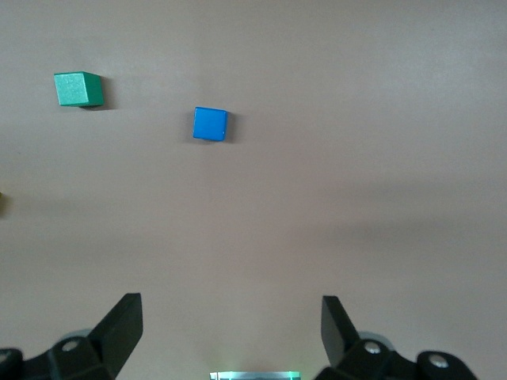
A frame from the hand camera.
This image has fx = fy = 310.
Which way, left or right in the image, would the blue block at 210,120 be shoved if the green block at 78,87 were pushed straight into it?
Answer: right
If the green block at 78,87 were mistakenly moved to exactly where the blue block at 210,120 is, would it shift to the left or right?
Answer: right
